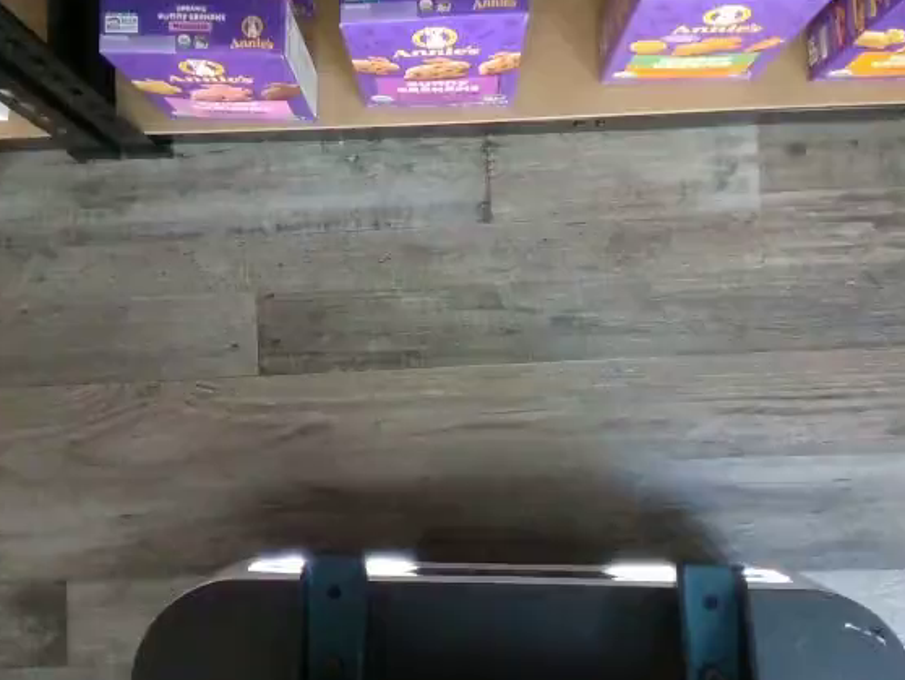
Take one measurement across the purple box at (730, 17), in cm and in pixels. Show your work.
True size ≈ 17.4 cm
Edges: (604, 17), (811, 17)
Size in the image = 811 − 604 = 207 px
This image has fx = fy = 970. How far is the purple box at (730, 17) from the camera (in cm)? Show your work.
Distance from the camera = focal length × true size ÷ size in the image = 970 × 17.4 ÷ 207 = 81.5 cm
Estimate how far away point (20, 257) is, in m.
1.002
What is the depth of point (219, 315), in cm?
98.6
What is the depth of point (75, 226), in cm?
100.1
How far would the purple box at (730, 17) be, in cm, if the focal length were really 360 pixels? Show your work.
Distance from the camera = focal length × true size ÷ size in the image = 360 × 17.4 ÷ 207 = 30.3 cm
